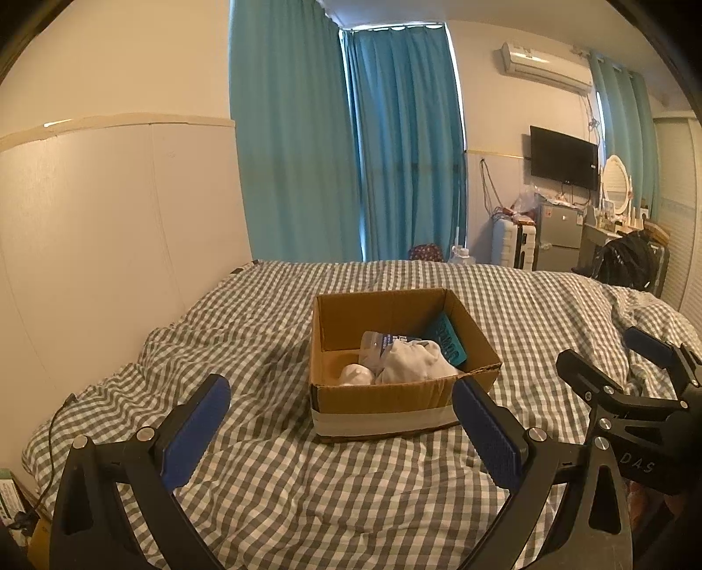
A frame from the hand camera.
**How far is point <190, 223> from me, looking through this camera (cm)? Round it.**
About 59 centimeters.

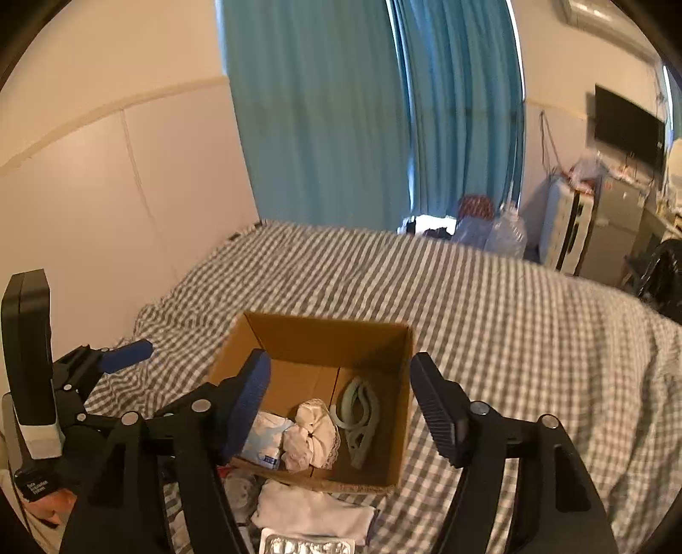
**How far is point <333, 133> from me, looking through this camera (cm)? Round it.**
About 108 centimeters.

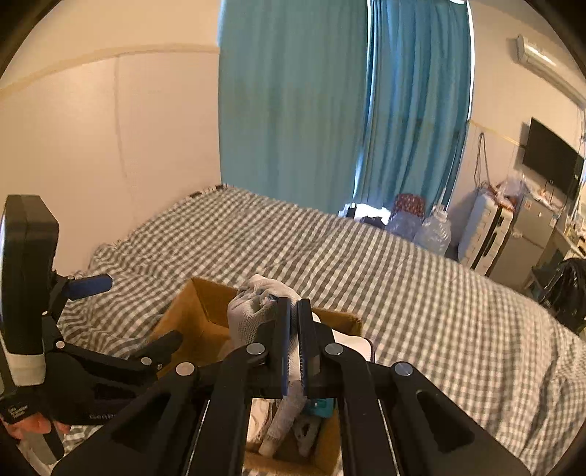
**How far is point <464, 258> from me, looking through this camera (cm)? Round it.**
About 139 centimeters.

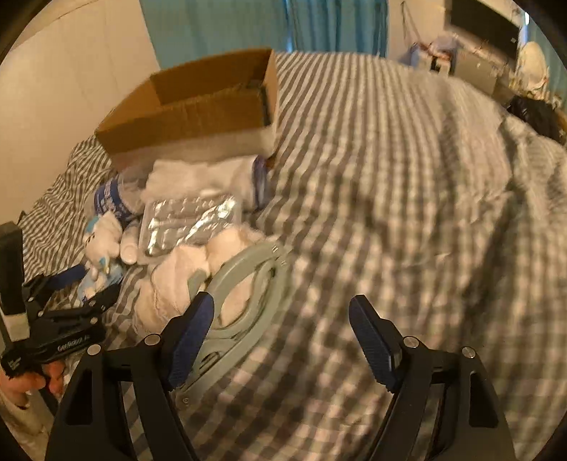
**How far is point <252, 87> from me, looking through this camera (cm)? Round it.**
About 17 centimeters.

